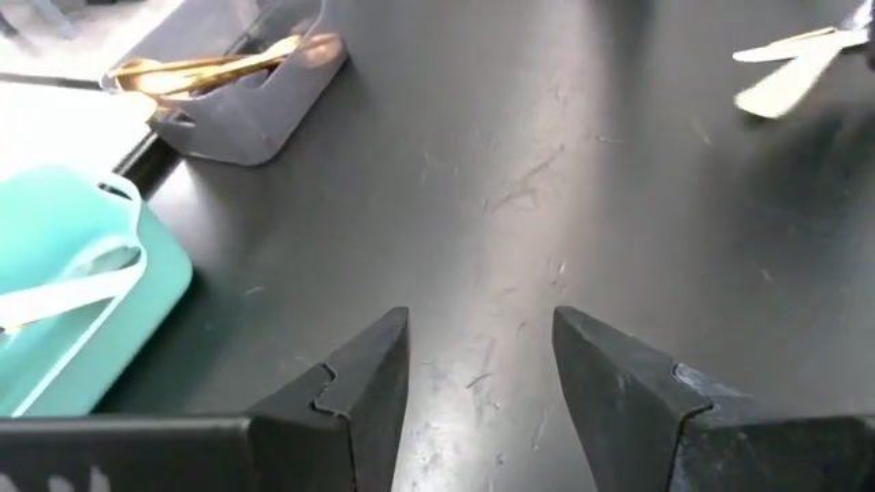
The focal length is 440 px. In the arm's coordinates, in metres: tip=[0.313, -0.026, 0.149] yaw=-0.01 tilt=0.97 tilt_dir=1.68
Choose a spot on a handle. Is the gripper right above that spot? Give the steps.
Handle: pixel (779, 90)
Where the gripper would land: (511, 449)
Offset right in the image ≈ 0.226 m
Offset up in the image ≈ 0.243 m
Image right, in the arm's axes = (cos(yaw), sin(yaw)) = (cos(-0.01), sin(-0.01)) = (1.000, -0.010)
Image up, in the arm's axes = (-sin(yaw), cos(yaw)) = (0.010, 1.000)
Move = offset right × image right + offset up × image up = 0.226 × (1.000, -0.010) + 0.243 × (0.010, 1.000) = (0.228, 0.241) m
New position = tip + move = (0.313, -0.026) + (0.228, 0.241) = (0.541, 0.215) m
Length of the move = √(0.228² + 0.241²) = 0.332 m
Lined up (within 0.02 m)? 0.332 ≥ 0.02, so no
